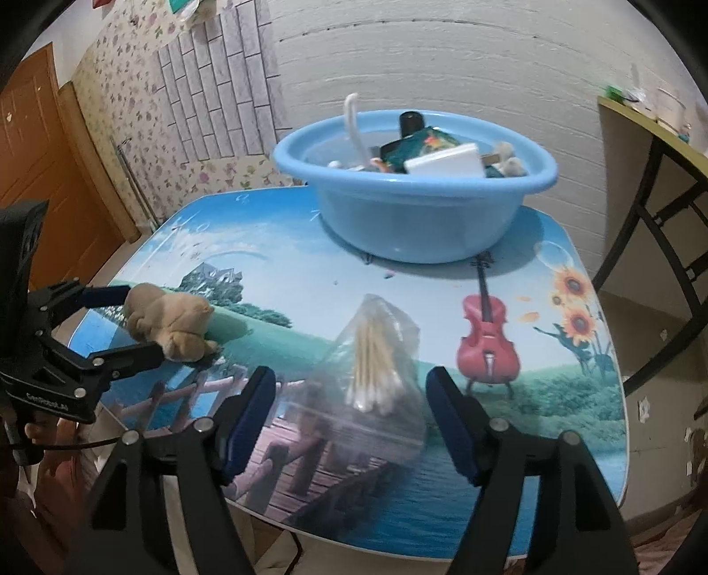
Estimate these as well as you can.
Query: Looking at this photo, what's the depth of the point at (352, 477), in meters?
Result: 0.121
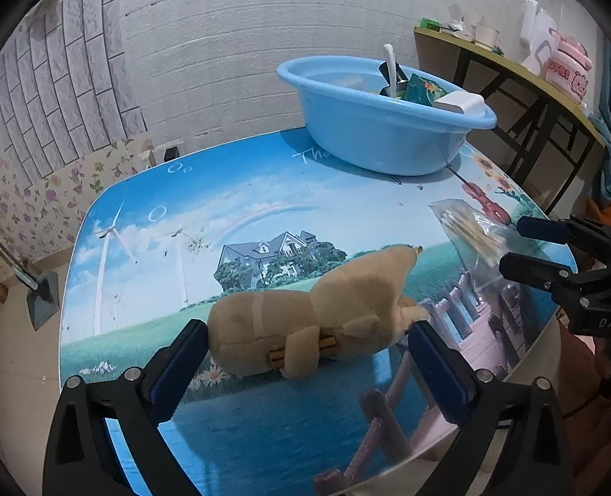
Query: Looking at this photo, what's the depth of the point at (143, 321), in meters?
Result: 0.143
